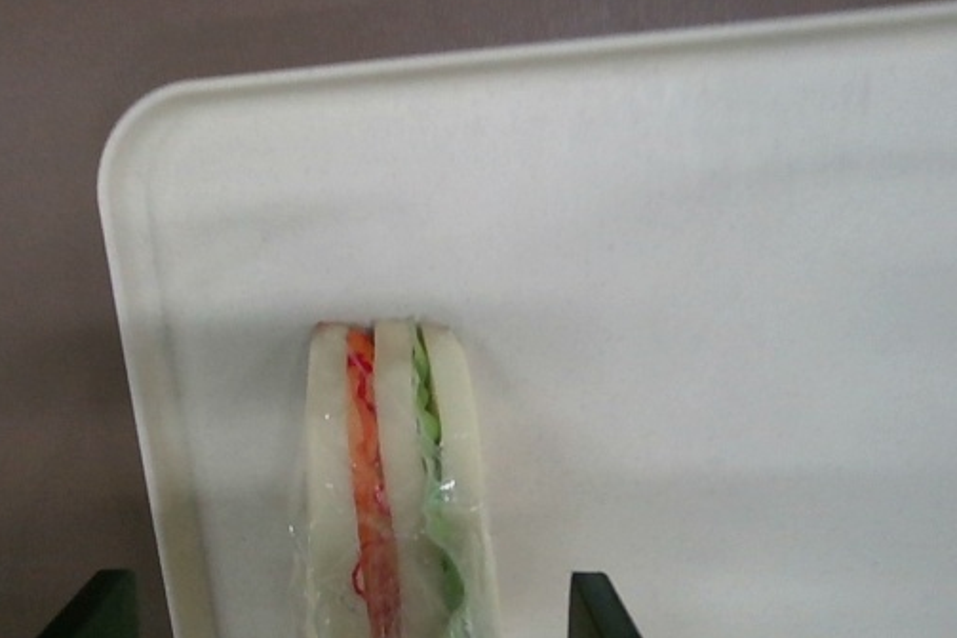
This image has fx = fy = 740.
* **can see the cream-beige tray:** 1
